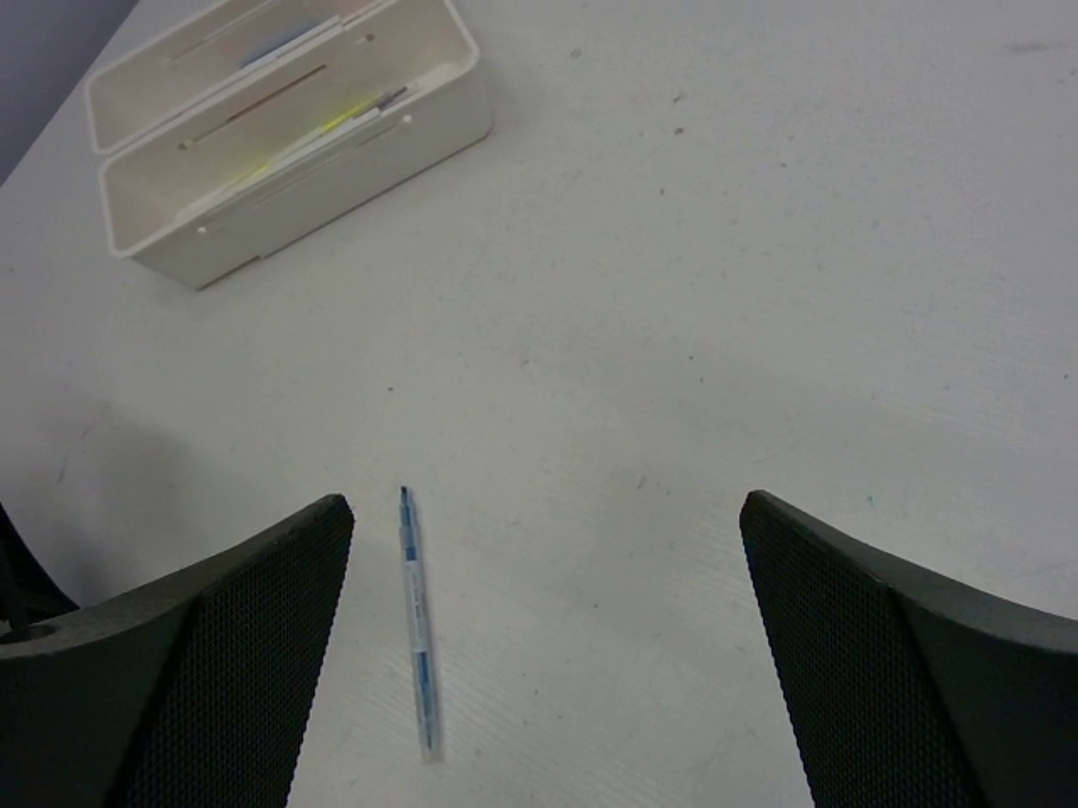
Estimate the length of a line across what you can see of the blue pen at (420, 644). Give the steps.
Physical size ≈ 14.3 cm
Edge pixels: (406, 488), (432, 760)
Size in the image = sqrt((432 - 406)^2 + (760 - 488)^2) = 273 px
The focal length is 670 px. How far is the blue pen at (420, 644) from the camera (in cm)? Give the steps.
Distance = focal length * physical size / size in the image = 670 * 14.3 / 273 = 35.1 cm
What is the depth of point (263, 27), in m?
0.51
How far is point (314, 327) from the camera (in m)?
0.44
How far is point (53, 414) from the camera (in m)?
0.47
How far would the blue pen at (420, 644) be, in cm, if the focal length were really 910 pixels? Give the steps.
Distance = focal length * physical size / size in the image = 910 * 14.3 / 273 = 47.7 cm
